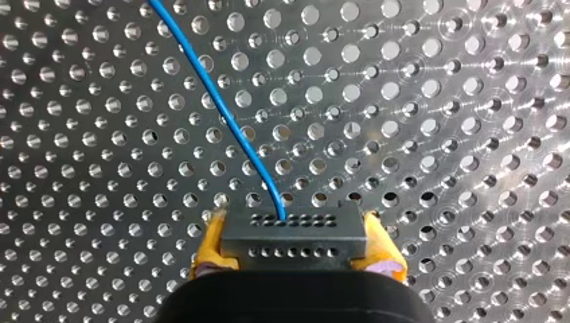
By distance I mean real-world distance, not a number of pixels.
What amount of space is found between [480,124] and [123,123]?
0.20 m

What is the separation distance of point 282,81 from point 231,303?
0.520 ft

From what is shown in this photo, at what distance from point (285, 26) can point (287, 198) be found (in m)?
0.10

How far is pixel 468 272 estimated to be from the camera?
0.23 meters

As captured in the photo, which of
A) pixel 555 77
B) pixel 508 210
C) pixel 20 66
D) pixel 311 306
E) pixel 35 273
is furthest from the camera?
pixel 35 273

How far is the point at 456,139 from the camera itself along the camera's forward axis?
0.21m

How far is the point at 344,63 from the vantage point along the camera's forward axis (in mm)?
213

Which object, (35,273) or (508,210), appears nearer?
(508,210)

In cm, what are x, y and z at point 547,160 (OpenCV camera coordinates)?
(13.4, -0.6, 20.9)

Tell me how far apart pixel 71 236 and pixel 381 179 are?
20.6 cm

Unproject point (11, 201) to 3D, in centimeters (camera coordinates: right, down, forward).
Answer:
(-18.6, 1.9, 27.4)

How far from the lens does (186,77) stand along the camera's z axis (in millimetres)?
229

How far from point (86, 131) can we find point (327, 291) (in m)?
0.22

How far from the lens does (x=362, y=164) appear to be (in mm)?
226

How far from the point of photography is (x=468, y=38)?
0.20 metres

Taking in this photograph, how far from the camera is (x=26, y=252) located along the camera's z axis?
28.3 cm

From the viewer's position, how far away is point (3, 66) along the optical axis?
0.25 meters

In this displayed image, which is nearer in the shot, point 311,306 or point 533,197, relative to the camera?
point 311,306

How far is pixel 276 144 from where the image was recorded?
0.758ft

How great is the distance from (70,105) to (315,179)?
155mm

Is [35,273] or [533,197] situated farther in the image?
[35,273]

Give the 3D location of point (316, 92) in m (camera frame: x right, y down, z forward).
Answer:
(0.016, -0.044, 0.219)

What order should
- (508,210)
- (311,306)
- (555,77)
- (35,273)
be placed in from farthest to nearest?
(35,273), (508,210), (555,77), (311,306)
